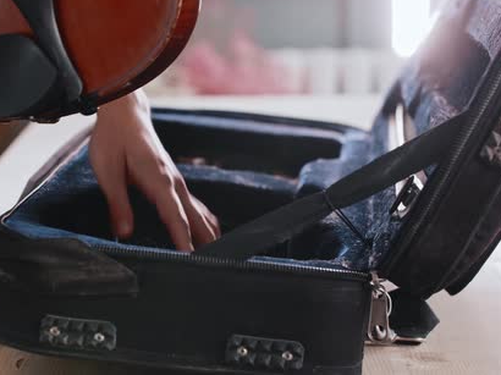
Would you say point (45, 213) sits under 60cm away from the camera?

no

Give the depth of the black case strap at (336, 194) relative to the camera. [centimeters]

103.0cm.

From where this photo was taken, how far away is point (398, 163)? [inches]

It's 40.6in away.

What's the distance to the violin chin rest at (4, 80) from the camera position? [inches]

Close to 41.7in.

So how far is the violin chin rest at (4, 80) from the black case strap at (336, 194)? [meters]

I get 0.245m.

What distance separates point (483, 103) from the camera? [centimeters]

About 99.7cm from the camera.

